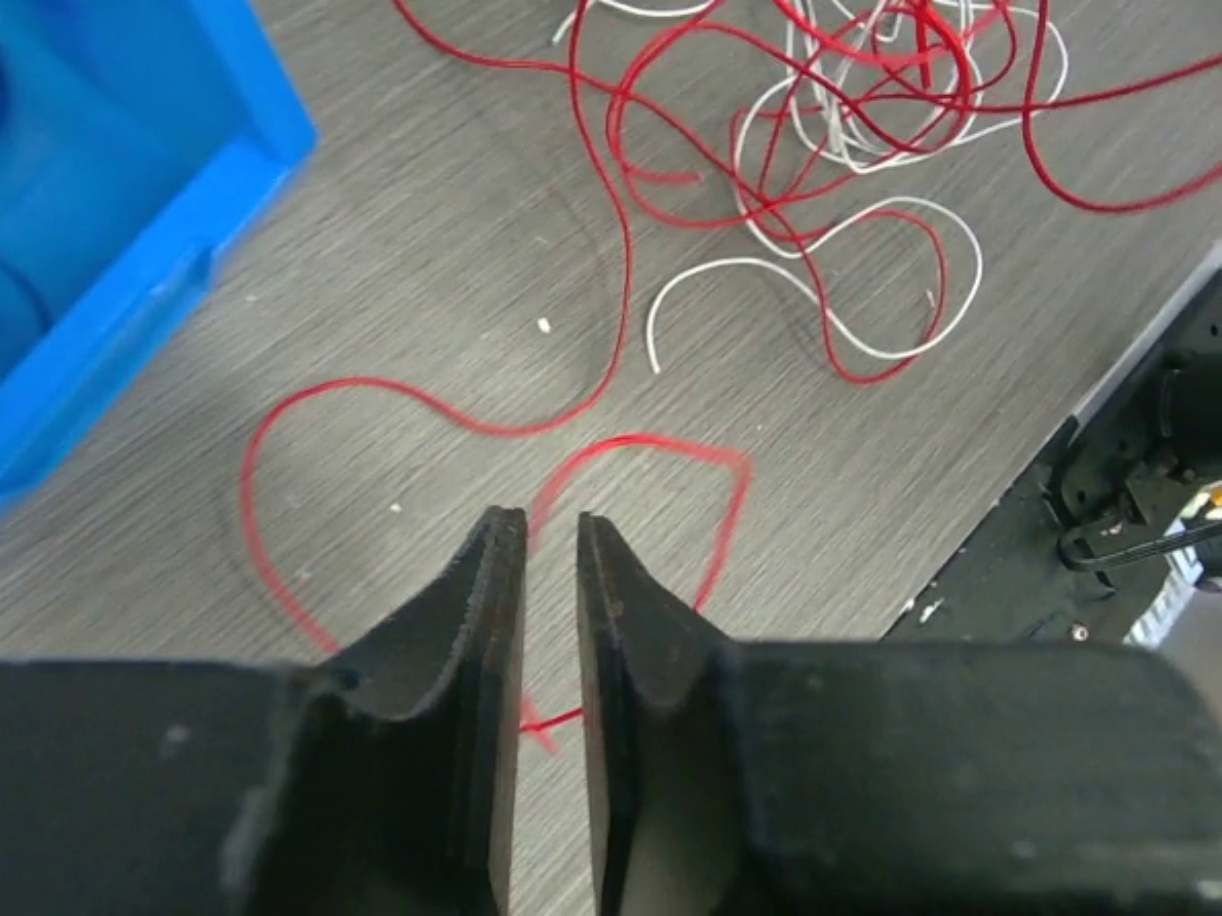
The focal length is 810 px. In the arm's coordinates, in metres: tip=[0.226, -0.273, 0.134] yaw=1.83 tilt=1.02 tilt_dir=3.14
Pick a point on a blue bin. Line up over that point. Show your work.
Blue bin: at (105, 113)
Going straight down, the gripper lands at: (406, 514)
Offset right in the image: about -0.089 m
Offset up in the image: about 0.113 m
Image right, in the arm's axes = (cos(yaw), sin(yaw)) = (cos(1.83), sin(1.83)) = (-0.256, 0.967)
Image up, in the arm's axes = (-sin(yaw), cos(yaw)) = (-0.967, -0.256)
Move = offset right * image right + offset up * image up = -0.089 * (-0.256, 0.967) + 0.113 * (-0.967, -0.256) = (-0.086, -0.115) m
New position = tip + move = (0.226, -0.273) + (-0.086, -0.115) = (0.140, -0.388) m
Length of the move = sqrt((-0.086)^2 + (-0.115)^2) = 0.144 m
Lined up before moving (within 0.02 m)? 0.144 >= 0.02, so no
